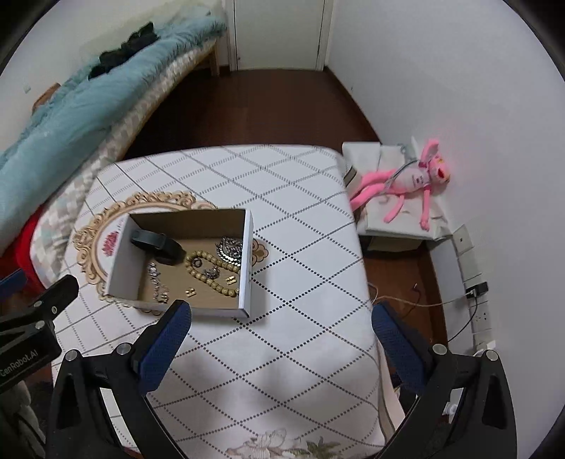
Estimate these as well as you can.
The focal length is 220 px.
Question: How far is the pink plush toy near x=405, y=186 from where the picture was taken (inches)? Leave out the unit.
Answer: 26.1

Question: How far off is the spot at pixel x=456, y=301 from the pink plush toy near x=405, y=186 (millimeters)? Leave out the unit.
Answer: 448

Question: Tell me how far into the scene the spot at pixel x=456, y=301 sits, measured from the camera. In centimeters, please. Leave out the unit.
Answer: 55.1

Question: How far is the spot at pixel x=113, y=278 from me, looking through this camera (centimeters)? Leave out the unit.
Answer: 21.2

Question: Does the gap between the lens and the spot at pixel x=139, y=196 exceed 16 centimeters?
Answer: yes

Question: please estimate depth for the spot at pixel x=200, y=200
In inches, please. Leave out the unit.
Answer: 13.7

